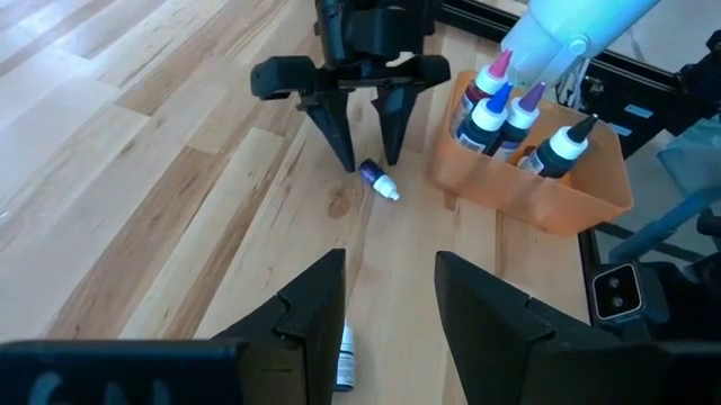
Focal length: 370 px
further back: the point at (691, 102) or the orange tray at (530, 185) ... point at (691, 102)
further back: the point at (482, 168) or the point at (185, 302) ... point at (482, 168)
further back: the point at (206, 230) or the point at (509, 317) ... point at (206, 230)
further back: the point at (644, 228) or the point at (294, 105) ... point at (644, 228)
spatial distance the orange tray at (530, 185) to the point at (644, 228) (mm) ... 659
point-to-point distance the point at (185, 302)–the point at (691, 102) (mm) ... 772
